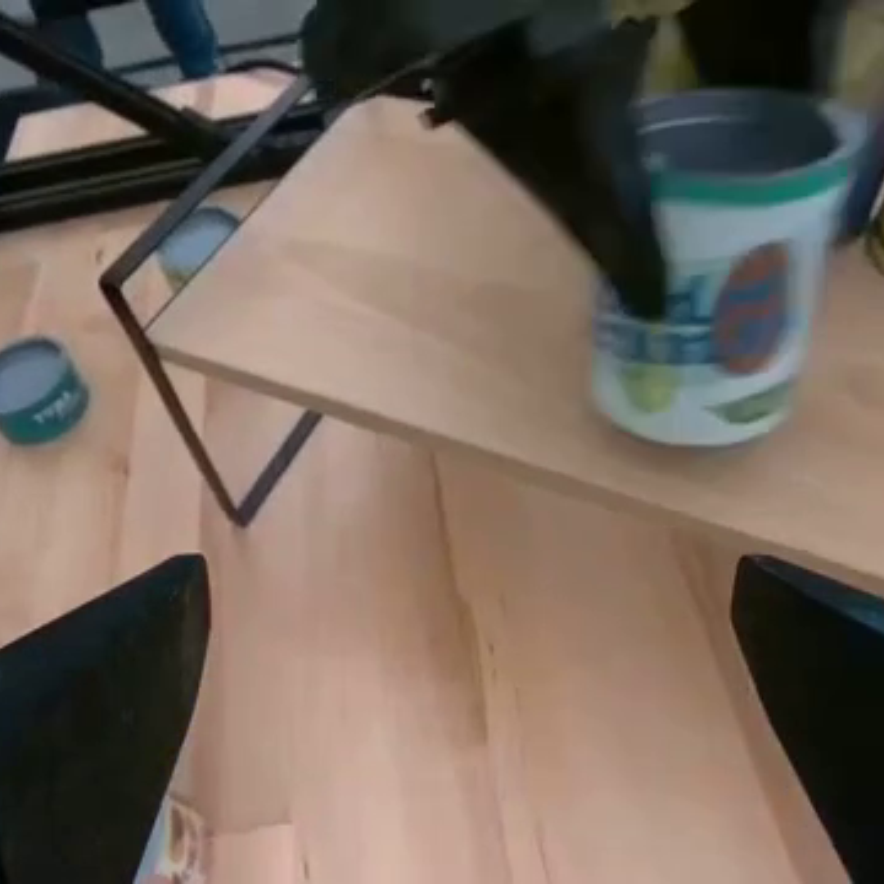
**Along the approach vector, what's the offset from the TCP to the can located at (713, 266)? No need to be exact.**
Around 10 cm forward.

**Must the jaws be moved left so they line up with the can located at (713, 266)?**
no

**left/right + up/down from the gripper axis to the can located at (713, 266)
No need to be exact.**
Shift 6 cm right and 3 cm up.

